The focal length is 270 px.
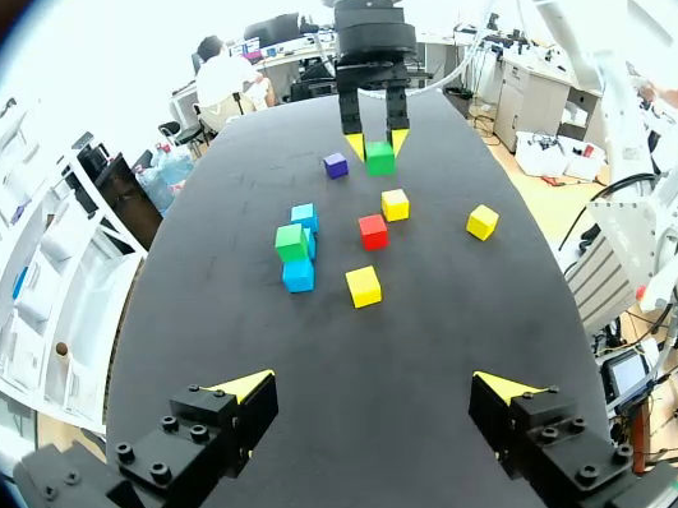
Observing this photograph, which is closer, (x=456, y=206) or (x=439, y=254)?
(x=439, y=254)

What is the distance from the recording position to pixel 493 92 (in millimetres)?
1939

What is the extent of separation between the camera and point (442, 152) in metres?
0.468

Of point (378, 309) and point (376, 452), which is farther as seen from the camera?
point (378, 309)

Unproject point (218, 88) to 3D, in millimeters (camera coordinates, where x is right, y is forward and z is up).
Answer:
(-936, 1601, 1252)

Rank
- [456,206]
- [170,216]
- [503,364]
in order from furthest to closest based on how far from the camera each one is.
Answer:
[170,216]
[456,206]
[503,364]

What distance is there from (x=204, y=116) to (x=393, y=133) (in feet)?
6.825

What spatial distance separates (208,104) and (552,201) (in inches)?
99.72

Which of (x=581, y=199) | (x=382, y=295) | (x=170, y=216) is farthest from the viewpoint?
(x=581, y=199)

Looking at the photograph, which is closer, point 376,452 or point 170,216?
point 376,452

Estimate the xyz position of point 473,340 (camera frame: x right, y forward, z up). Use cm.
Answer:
(14.1, 24.9, -9.0)

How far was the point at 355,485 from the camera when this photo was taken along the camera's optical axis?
181 millimetres

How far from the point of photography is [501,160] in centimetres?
168.2

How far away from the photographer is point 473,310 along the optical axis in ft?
0.883

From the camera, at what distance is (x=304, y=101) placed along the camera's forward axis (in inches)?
29.82

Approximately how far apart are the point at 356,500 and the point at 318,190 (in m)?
0.431

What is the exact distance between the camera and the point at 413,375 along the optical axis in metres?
0.240

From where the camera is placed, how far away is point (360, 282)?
28.6cm

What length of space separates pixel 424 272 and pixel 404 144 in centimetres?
30.8

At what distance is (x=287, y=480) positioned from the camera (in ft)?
0.628

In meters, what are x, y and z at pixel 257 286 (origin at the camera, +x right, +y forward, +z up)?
(-0.108, 0.341, -0.041)

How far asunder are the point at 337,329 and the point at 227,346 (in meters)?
0.138

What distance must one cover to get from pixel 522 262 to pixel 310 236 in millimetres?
283
